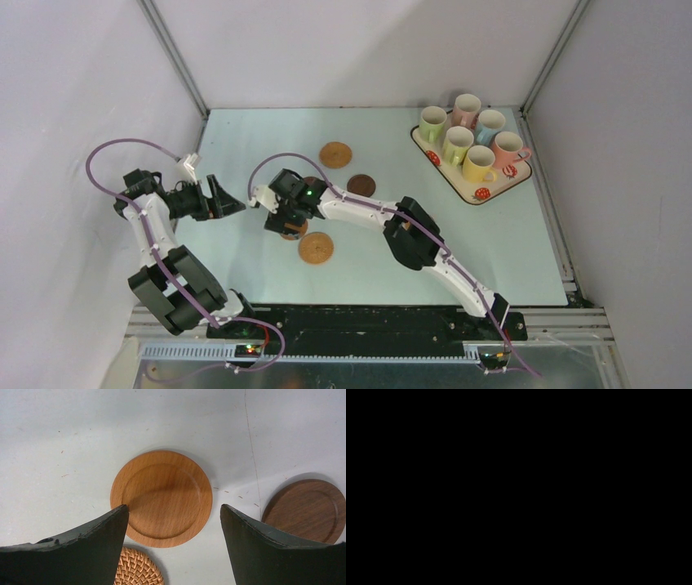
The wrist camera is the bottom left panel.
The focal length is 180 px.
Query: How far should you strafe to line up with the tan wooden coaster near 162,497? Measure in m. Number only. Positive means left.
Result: +0.010
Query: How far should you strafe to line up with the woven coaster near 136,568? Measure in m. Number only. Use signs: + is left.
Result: +0.036
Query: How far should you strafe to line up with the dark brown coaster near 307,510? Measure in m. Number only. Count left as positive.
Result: -0.133
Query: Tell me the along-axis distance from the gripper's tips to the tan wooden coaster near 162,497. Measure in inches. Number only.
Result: 0.4
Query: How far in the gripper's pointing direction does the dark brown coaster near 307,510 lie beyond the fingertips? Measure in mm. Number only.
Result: 11
